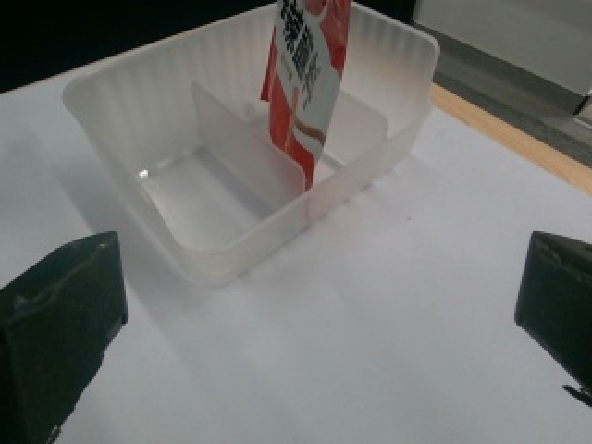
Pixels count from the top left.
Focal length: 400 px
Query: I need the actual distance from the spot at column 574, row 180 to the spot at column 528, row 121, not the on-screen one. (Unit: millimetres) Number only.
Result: 1296
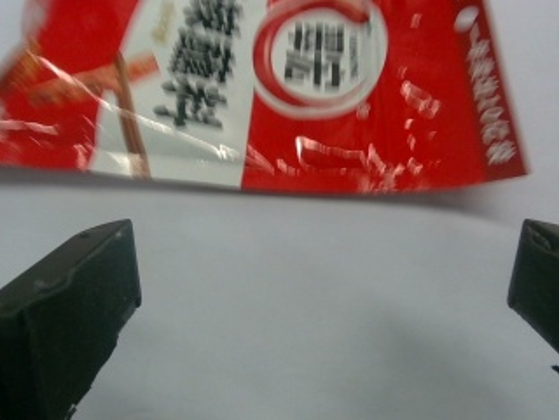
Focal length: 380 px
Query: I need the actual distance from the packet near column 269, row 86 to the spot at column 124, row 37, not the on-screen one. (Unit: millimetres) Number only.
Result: 68
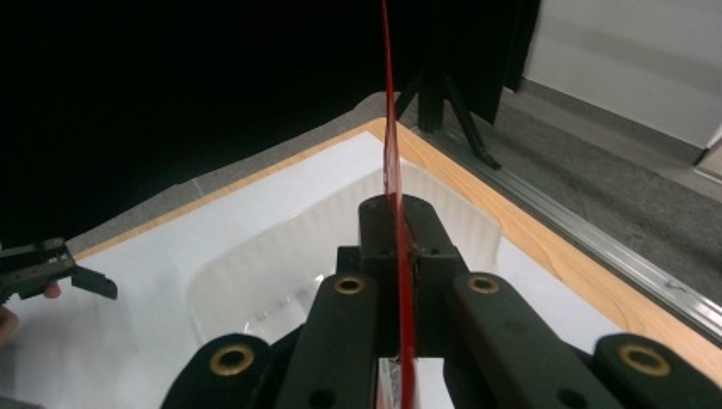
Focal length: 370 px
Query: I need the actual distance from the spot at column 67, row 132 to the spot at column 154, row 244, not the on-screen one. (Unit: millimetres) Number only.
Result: 819
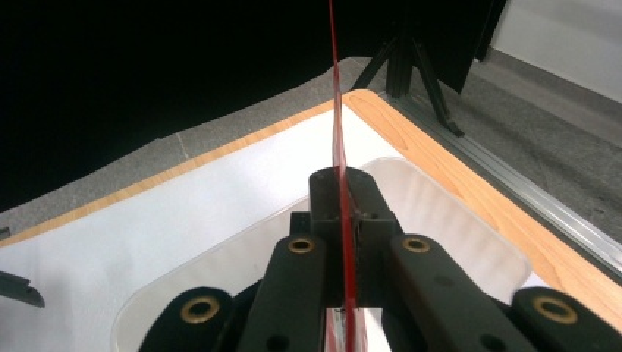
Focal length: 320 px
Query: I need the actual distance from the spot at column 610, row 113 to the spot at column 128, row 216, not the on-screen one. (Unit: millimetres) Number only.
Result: 1705
